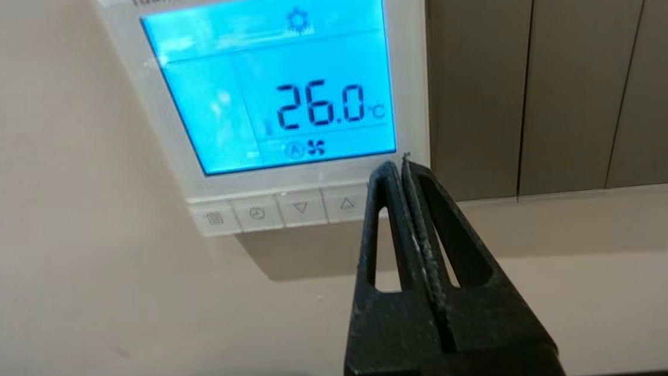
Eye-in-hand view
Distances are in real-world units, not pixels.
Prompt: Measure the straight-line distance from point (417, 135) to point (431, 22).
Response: 3.3cm

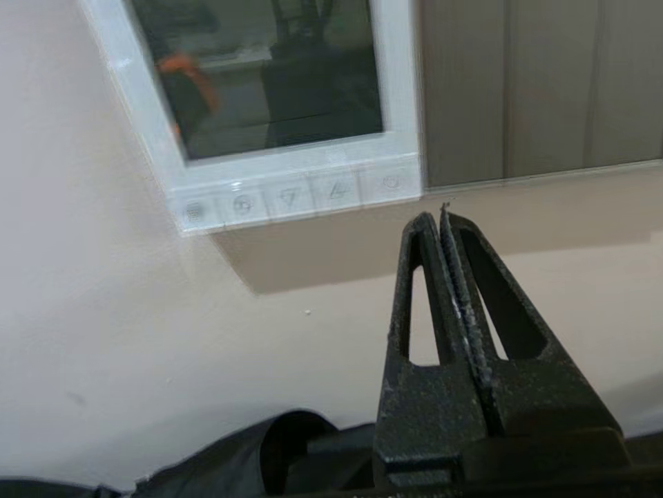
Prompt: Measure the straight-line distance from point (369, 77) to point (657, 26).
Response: 9.0cm

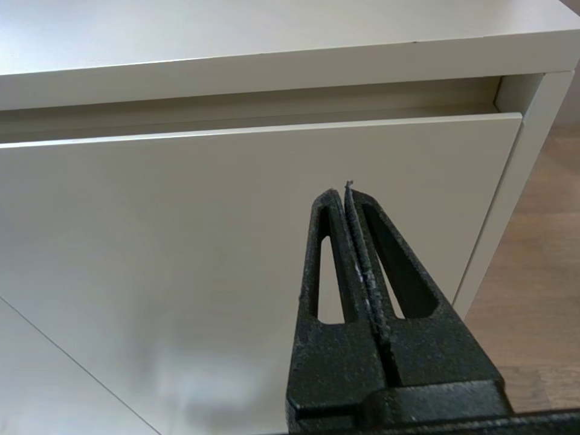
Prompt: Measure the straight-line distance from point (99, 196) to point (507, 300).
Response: 97.6cm

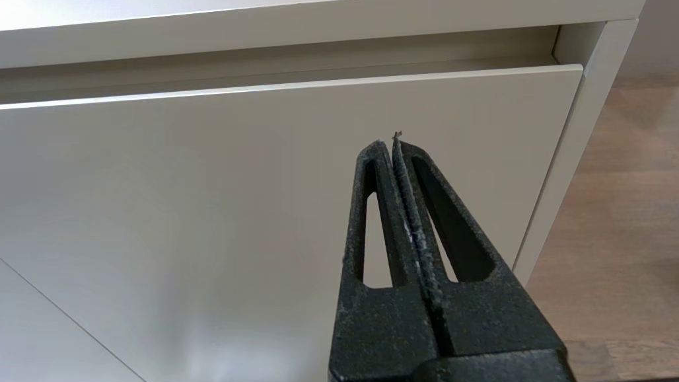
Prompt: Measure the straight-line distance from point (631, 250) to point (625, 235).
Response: 4.0cm

